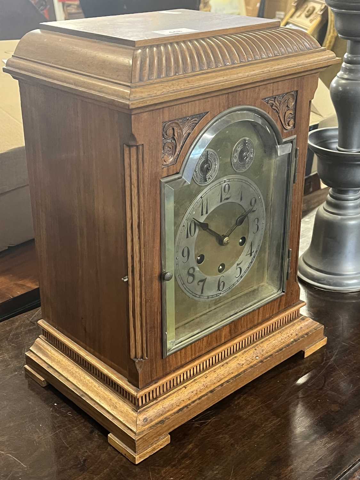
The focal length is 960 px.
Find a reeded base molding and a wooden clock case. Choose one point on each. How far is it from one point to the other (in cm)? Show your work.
Reeded base molding: at (181, 386), depth: about 96.2 cm
Wooden clock case: at (112, 205), depth: about 88.5 cm
Offset across the image: about 19.0 cm
Depth offset = 96.2 - 88.5 = 7.7 cm
Total distance = sqrt(offset across the image^2 + depth offset^2) = sqrt(19.0^2 + 7.7^2) = 20.5 cm
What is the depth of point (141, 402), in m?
0.930
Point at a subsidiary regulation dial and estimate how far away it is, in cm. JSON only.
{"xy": [206, 167], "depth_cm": 91.6}
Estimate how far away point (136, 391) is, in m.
0.927
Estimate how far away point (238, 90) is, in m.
0.900
